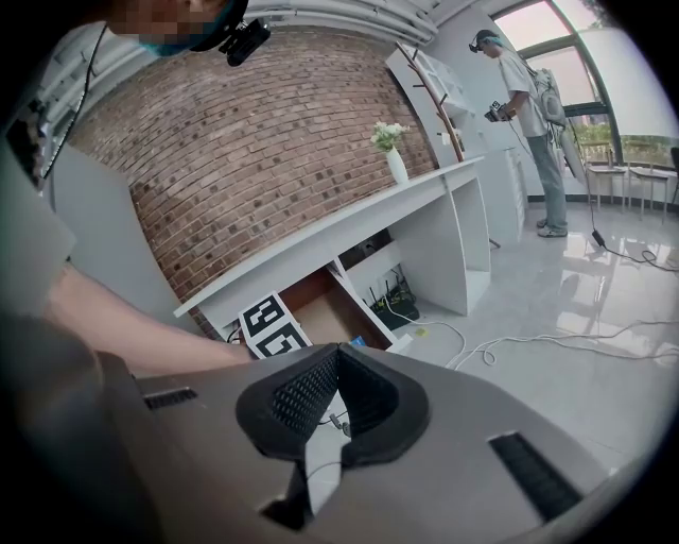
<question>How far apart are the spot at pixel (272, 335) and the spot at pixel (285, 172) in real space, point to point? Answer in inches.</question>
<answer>33.9</answer>
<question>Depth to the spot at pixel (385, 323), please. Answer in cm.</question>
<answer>94.6</answer>
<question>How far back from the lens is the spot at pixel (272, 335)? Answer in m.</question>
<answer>0.175</answer>
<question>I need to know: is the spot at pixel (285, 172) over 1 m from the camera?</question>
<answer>No</answer>
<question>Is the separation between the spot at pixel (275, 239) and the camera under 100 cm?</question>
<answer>Yes</answer>
